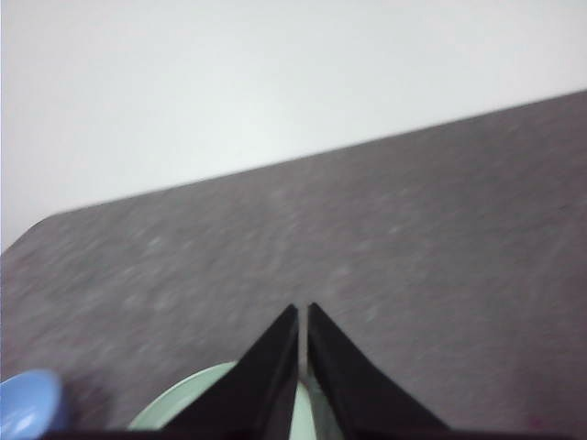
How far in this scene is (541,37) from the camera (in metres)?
0.589

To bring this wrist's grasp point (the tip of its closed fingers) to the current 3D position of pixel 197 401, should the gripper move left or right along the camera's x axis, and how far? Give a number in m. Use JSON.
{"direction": "left", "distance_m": 0.019}

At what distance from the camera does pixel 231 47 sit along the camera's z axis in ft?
2.226

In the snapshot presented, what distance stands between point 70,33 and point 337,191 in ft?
1.754

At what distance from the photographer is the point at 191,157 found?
82.2 cm

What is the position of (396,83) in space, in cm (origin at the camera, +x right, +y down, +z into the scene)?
(15.4, -21.7, 66.5)

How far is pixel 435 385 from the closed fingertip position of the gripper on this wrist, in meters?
0.269

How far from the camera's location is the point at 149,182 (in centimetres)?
87.9

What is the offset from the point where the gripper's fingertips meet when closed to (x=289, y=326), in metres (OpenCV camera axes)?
(-0.004, -0.002, -0.018)

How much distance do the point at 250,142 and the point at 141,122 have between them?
0.215 metres

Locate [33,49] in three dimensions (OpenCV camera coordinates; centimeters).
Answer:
(-47.9, -30.5, 74.1)

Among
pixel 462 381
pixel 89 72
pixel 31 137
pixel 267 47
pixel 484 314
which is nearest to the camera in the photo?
pixel 462 381

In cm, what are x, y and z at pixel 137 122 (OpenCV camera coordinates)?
(-31.4, -18.5, 79.6)

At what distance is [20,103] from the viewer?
0.814 meters

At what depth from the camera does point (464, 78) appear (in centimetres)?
64.2

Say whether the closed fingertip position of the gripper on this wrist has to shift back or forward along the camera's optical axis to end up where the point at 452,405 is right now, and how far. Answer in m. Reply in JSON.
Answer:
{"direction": "forward", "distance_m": 0.203}

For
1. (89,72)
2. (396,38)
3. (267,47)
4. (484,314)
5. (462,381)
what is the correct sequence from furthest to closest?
(89,72)
(267,47)
(396,38)
(484,314)
(462,381)

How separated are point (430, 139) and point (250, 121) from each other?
0.315 m

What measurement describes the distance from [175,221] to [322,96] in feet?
1.110

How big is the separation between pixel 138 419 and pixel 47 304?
1.240 ft

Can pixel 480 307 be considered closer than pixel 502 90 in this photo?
Yes

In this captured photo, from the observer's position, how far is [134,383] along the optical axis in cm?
45.6

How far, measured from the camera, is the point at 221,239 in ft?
2.102

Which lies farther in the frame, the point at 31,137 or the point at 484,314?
the point at 31,137

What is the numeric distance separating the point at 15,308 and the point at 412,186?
0.660 metres

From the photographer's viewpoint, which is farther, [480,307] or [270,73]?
[270,73]

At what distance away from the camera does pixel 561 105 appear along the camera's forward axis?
2.048 feet
